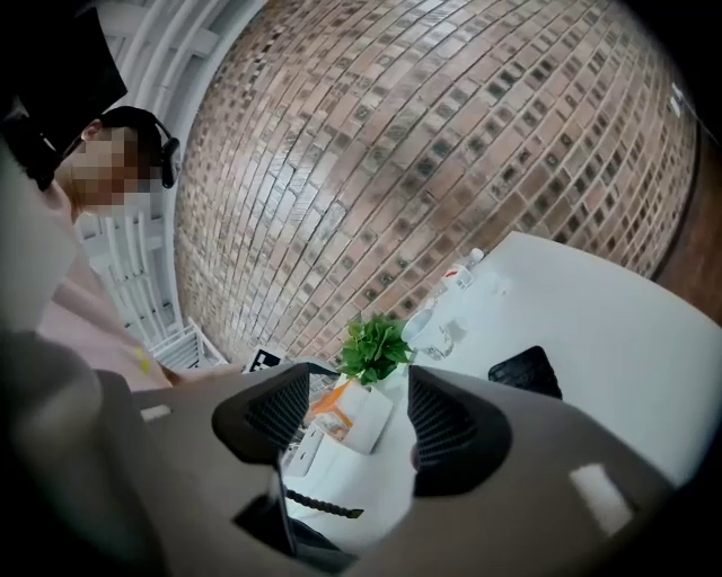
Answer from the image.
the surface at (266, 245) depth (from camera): 0.62 metres
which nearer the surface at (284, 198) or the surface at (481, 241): the surface at (481, 241)
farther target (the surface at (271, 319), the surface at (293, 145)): the surface at (271, 319)
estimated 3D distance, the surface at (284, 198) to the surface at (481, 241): 0.62 metres
